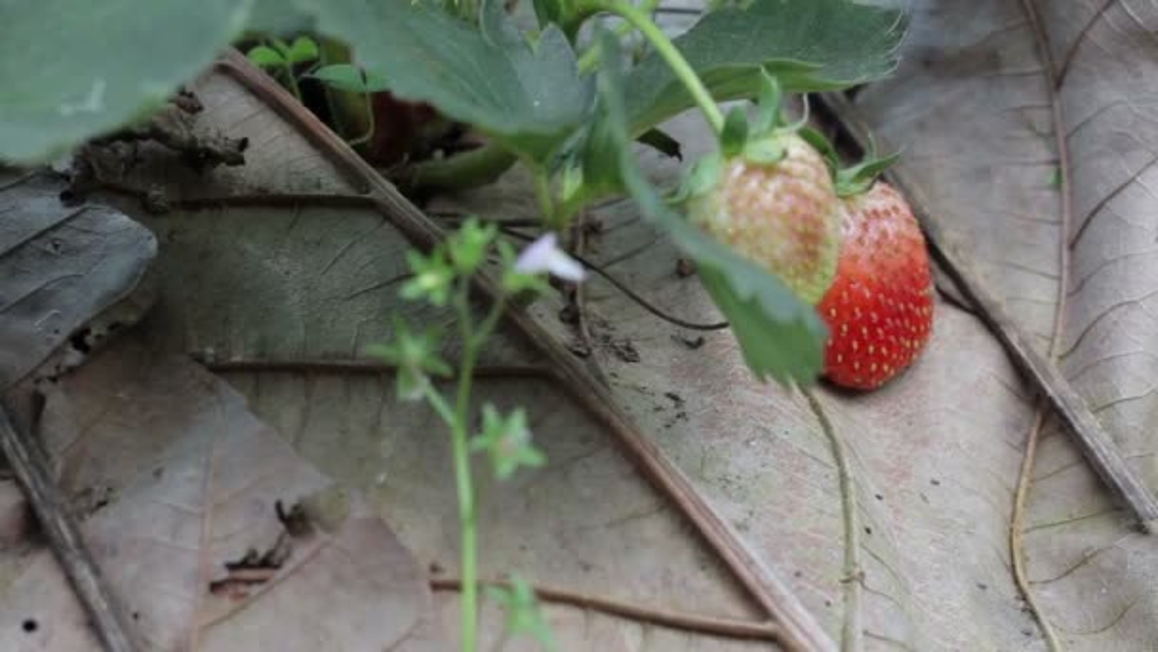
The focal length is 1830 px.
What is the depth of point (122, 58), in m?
0.231
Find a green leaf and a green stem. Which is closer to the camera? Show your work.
Green leaf: at (720, 269), depth: about 23.3 cm
Green stem: at (458, 170), depth: about 33.8 cm
Comparison: 23.3 < 33.8
Closer: green leaf
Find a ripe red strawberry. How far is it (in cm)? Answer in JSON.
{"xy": [877, 292], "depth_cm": 32.4}
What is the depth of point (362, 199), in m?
0.304
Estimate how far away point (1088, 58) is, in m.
0.384
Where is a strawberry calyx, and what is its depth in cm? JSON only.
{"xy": [852, 172], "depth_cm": 32.6}
